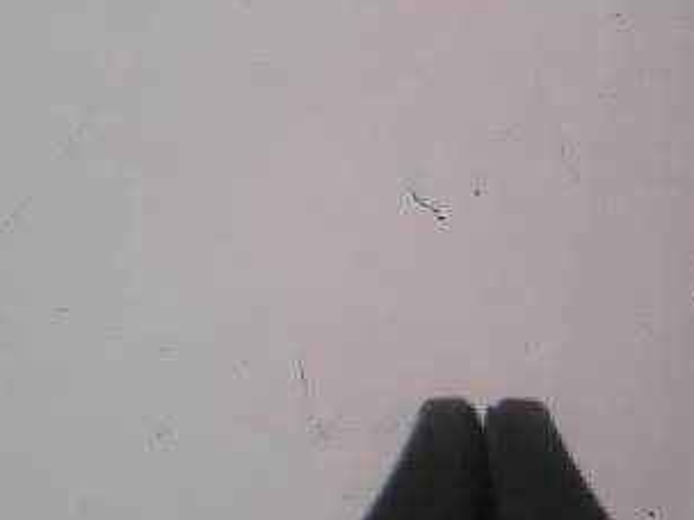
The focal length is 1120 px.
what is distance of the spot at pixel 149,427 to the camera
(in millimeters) 261 millimetres
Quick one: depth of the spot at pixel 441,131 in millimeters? 334 millimetres
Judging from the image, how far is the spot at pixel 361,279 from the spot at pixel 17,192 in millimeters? 92 millimetres
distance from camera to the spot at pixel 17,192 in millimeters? 303 millimetres
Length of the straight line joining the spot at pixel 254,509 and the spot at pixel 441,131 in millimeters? 134 millimetres
